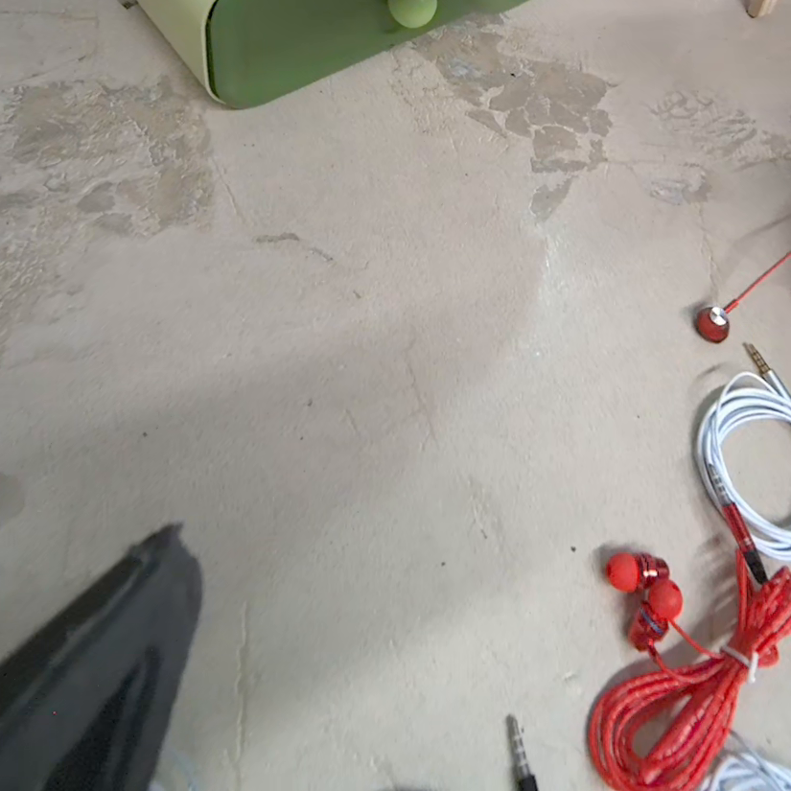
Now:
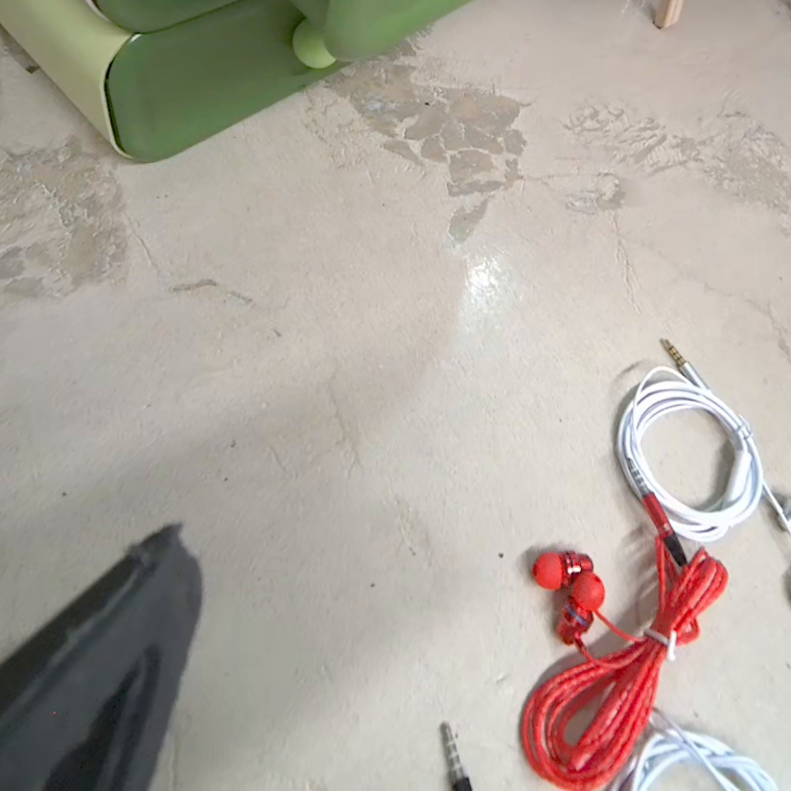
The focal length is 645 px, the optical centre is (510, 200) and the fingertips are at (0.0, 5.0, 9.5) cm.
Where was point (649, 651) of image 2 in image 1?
[728, 670]
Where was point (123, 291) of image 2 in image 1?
[208, 237]
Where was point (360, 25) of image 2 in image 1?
out of view
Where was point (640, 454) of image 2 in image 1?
[721, 461]
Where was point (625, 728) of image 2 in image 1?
[701, 747]
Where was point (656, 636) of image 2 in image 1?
[734, 654]
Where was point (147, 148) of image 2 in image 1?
[238, 94]
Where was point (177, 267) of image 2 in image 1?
[261, 218]
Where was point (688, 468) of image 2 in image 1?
[769, 481]
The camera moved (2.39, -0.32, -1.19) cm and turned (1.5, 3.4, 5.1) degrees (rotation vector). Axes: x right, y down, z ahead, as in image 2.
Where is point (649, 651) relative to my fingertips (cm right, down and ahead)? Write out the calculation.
Same point in image 1: (728, 670)
Lens distortion: small
Corrected for the turn = (728, 670) rotated by (-1.5, -3.4, -5.1) degrees = (731, 667)
Parallax in x = 731 - 649 = 82 px
Pixels from centre = 731 - 510 = 221 px
Depth = (focal length × move right - pixels from centre × move ahead) / parallax = (645 × 2.39 - 221 × (-1.19)) / 82 = (1541.55 - (-262.99)) / 82 = 1804.54 / 82 = 22.0 cm
Right of the camera ≈ 4.8 cm
Down from the camera ≈ 14.5 cm
Offset = (right, down, depth) - fingertips = (4.8, 14.5, 22.0) - (0.0, 5.0, 9.5) = (4.8, 9.5, 12.5) cm
If I closed now, would that point be between the fingertips? no
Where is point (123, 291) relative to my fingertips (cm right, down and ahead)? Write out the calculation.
Same point in image 1: (208, 237)
Lens distortion: small
Corrected for the turn = (208, 237) rotated by (-1.5, -3.4, -5.1) degrees = (165, 285)
Parallax in x = 165 - 123 = 42 px
Pixels from centre = 165 - 510 = -345 px
Depth = (focal length × move right - pixels from centre × move ahead) / parallax = (645 × 2.39 - (-345) × (-1.19)) / 42 = (1541.55 - 410.55) / 42 = 1131 / 42 = 26.9 cm
Right of the camera ≈ -16.1 cm
Down from the camera ≈ 3.6 cm
Offset = (right, down, depth) - fingertips = (-16.1, 3.6, 26.9) - (0.0, 5.0, 9.5) = (-16.1, -1.4, 17.4) cm
If I closed now, would that point be between the fingertips? no
